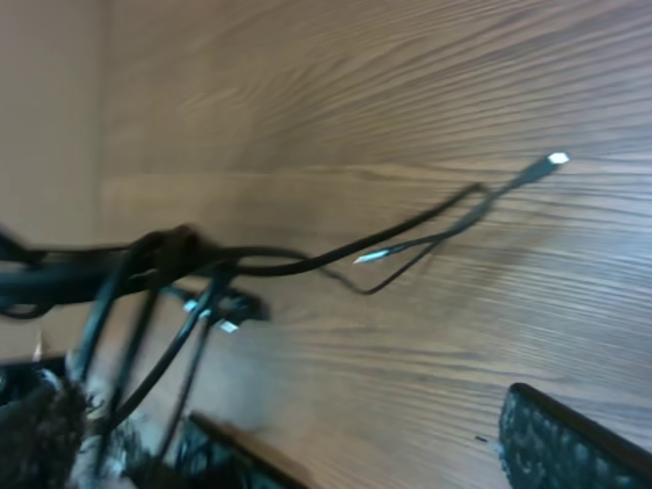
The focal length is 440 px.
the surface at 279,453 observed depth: 54cm
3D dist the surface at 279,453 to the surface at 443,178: 38cm
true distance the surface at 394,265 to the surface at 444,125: 14cm
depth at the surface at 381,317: 45cm
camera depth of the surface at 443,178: 40cm
